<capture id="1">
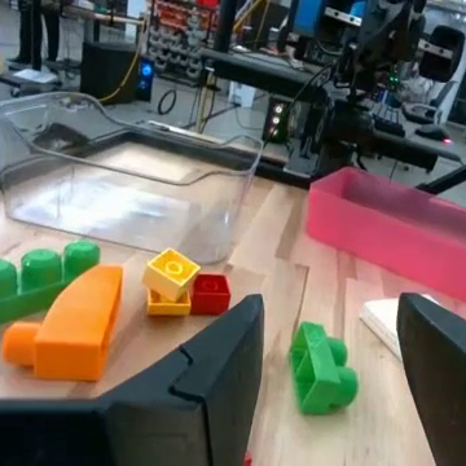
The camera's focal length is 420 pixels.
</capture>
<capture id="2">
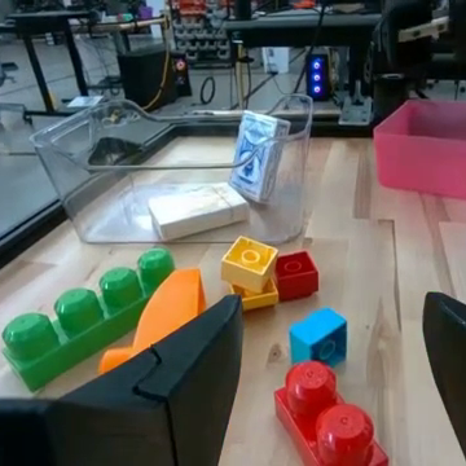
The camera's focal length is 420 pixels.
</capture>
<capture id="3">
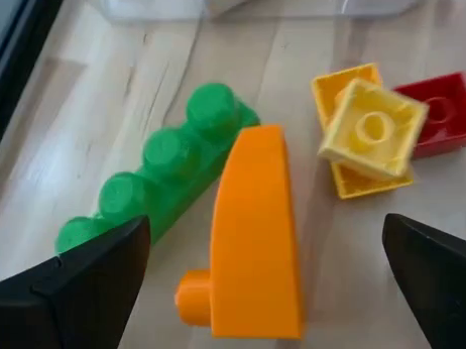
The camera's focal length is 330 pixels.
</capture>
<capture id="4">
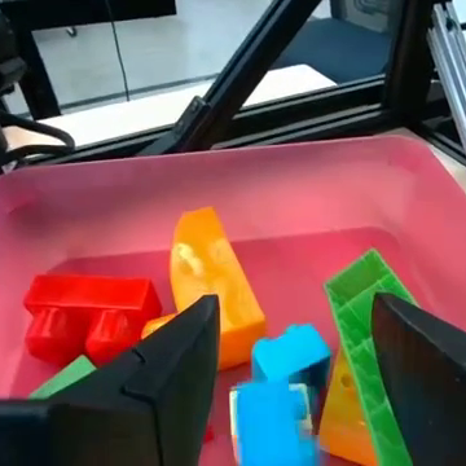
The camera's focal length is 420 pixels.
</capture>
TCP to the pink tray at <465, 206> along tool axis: 10.8 cm
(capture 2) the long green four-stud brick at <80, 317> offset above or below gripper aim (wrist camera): down 8.8 cm
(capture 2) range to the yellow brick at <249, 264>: 29.8 cm
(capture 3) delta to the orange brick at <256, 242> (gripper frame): left 0.3 cm, down 2.2 cm, forward 2.5 cm
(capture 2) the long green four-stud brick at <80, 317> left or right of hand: left
